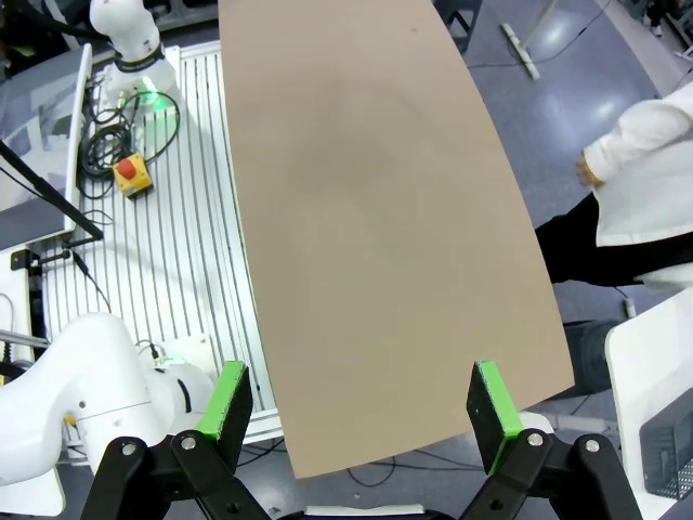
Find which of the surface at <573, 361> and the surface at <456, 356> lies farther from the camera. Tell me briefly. Probably the surface at <573, 361>.
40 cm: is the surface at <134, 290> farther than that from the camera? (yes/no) Yes
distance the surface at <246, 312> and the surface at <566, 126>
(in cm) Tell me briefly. I'd say 221.8 cm.
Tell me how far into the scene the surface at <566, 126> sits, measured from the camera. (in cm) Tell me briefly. The depth is 204.8 cm.
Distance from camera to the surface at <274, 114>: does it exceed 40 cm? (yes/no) Yes
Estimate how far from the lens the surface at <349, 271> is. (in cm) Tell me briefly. The depth is 71.3 cm.
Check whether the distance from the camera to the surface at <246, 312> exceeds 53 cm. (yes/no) Yes
